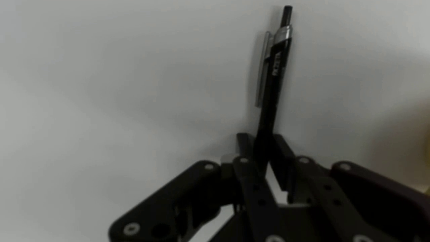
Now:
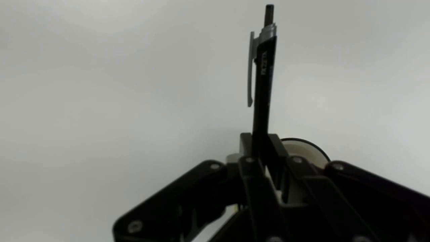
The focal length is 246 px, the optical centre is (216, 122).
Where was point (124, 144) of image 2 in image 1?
[127, 117]
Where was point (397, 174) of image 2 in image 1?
out of view
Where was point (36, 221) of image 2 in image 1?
out of view
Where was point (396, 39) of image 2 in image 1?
out of view
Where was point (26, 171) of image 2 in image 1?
out of view
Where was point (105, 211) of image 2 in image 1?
hidden
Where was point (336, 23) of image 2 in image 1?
out of view
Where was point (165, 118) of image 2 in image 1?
[214, 48]
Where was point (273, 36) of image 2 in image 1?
moved
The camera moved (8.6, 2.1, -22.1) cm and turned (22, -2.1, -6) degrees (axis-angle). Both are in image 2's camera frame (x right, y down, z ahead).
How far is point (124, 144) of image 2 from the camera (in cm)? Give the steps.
Same point in image 1: (127, 117)
Lens distortion: small
With the camera's turn undone = (127, 117) rotated by (-22, 2.1, 6) degrees = (128, 205)
Disparity in y = 205 − 144 = 61 px
Pixels from centre = 205 − 122 = 83 px
Depth = (focal length × move down − pixels from centre × move ahead) ÷ disparity = (246 × 2.1 − 83 × (-22.1)) ÷ 61 = (516.6 − (-1834.3)) ÷ 61 = 2350.9 ÷ 61 = 38.5 cm
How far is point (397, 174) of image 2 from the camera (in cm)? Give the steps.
Same point in image 1: out of view, so can't triangulate
Estimated depth ≈ 35.1 cm
